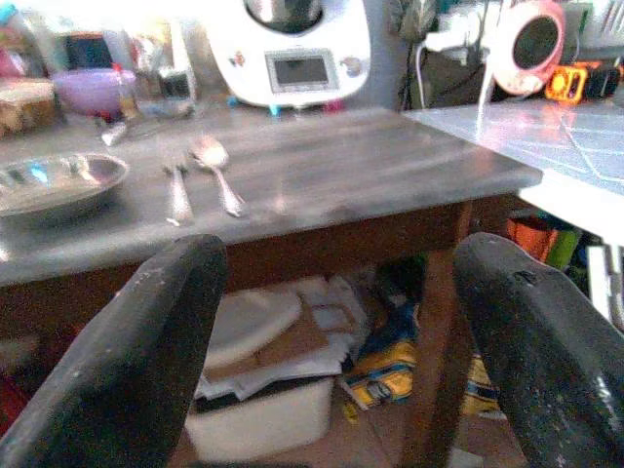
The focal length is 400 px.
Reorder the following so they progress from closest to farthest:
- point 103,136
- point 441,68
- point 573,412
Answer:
1. point 573,412
2. point 103,136
3. point 441,68

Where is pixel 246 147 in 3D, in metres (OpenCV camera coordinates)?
(-0.090, -0.112, 0.512)

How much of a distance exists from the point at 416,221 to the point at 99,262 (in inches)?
11.28

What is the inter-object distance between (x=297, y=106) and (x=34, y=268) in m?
0.506

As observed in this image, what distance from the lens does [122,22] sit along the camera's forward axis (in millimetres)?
781

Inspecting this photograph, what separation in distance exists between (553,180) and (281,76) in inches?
18.03

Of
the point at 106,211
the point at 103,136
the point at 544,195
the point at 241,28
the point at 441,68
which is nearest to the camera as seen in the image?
the point at 106,211

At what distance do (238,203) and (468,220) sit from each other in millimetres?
240

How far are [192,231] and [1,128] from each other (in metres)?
0.477

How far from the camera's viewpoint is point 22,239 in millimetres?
309

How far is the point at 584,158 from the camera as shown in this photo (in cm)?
44.7

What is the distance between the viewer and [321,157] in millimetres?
469

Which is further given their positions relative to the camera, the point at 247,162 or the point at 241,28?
the point at 241,28

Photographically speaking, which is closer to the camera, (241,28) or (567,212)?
(567,212)

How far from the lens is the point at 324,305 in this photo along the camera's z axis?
928 millimetres

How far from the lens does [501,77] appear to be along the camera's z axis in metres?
0.703

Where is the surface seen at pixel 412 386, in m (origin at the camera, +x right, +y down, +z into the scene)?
(0.159, 0.251, 0.657)

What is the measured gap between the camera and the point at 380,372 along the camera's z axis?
35.48 inches

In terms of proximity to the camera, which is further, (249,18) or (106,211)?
(249,18)

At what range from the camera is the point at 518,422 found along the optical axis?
72 mm

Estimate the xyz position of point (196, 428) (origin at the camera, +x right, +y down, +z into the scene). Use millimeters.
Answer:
(-227, 367, 752)

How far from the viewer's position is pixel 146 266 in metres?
0.077

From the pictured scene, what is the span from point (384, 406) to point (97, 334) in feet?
3.387
